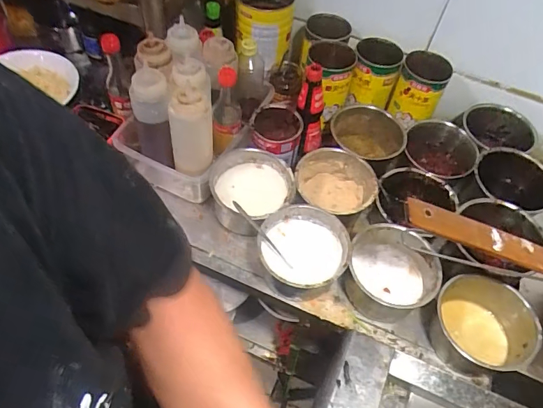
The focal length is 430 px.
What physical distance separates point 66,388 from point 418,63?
86.5 centimetres

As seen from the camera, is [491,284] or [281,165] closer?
[491,284]

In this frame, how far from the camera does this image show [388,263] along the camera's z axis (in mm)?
812

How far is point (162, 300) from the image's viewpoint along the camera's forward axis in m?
0.373

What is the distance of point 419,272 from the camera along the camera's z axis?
0.793 meters

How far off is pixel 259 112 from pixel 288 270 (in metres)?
0.339

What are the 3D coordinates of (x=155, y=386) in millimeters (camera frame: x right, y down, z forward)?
(-100, 157, 370)

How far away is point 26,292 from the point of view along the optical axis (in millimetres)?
243

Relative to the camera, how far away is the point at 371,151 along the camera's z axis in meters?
1.014

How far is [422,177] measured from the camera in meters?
0.852

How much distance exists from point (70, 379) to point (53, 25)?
3.442 ft

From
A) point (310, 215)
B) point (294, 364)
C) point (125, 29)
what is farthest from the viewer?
point (294, 364)

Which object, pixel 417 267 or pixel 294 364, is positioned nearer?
pixel 417 267

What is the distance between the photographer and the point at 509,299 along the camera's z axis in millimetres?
708

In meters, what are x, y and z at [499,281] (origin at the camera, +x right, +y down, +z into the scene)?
(0.380, 0.130, 0.716)

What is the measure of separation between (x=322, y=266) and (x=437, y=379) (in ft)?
0.853

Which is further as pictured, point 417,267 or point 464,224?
point 417,267

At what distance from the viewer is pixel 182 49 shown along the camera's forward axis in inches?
30.94

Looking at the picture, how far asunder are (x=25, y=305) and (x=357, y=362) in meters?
0.568

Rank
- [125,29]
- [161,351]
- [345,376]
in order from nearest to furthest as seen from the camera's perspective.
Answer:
[161,351], [345,376], [125,29]

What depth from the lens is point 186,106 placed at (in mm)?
696

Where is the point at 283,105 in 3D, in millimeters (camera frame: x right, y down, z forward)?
(24, -205, 892)

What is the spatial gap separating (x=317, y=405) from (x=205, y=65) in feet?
1.974
